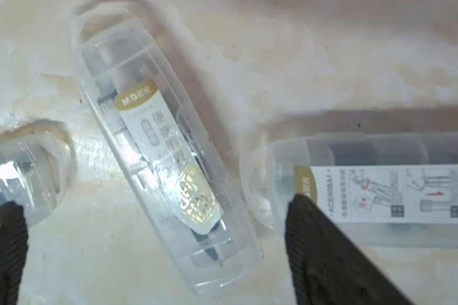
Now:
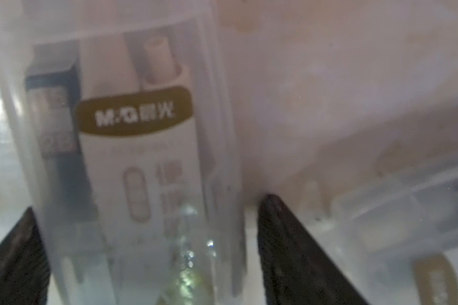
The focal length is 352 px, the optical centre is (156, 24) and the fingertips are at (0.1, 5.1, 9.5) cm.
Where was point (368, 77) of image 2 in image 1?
[293, 93]
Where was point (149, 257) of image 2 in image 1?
[166, 162]
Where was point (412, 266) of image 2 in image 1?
[294, 169]
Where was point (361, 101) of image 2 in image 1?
[289, 105]
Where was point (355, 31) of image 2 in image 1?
[287, 69]
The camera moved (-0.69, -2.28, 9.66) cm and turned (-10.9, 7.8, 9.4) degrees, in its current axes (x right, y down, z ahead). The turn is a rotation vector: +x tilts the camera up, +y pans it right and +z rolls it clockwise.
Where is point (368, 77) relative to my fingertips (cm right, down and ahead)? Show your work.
Same point in image 1: (293, 93)
Lens distortion: small
Without the rotation = (293, 93) rotated by (10.9, -7.8, -9.4) degrees = (242, 6)
Shift in x = 242 − 368 = -126 px
Pixels from centre = 242 − 156 = 86 px
Depth = (focal length × move right − pixels from centre × move ahead) / shift = (352 × (-0.69) − 86 × 9.66) / (-126) = (-242.88 − 830.76) / (-126) = -1073.64 / (-126) = 8.5 cm
Right of the camera = (x − centre x) × depth / focal length = (368 − 156) × 8.5 / 352 = 5.1 cm
Down from the camera = (y − centre y) × depth / focal length = (77 − 24) × 8.5 / 352 = 1.3 cm
From the fingertips = (right, down, depth) − fingertips = (5.1, 1.3, 8.5) − (0.1, 5.1, 9.5) = (5.0, -3.8, -1.0) cm
Is that point where the fingertips would close? no
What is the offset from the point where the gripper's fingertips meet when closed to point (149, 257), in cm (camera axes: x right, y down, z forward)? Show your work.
Same point in image 1: (166, 162)
Lens distortion: small
Without the rotation = (166, 162) rotated by (10.9, -7.8, -9.4) degrees = (135, 90)
Shift in y = 90 − 257 = -167 px
Pixels from centre = 90 − 24 = 66 px
Depth = (focal length × move down − pixels from centre × move ahead) / shift = (352 × (-2.28) − 66 × 9.66) / (-167) = (-802.56 − 637.56) / (-167) = -1440.12 / (-167) = 8.6 cm
Right of the camera ≈ -0.2 cm
Down from the camera ≈ 5.3 cm
From the fingertips = (right, down, depth) − fingertips = (-0.2, 5.3, 8.6) − (0.1, 5.1, 9.5) = (-0.3, 0.2, -0.9) cm
Is that point where the fingertips would close? yes
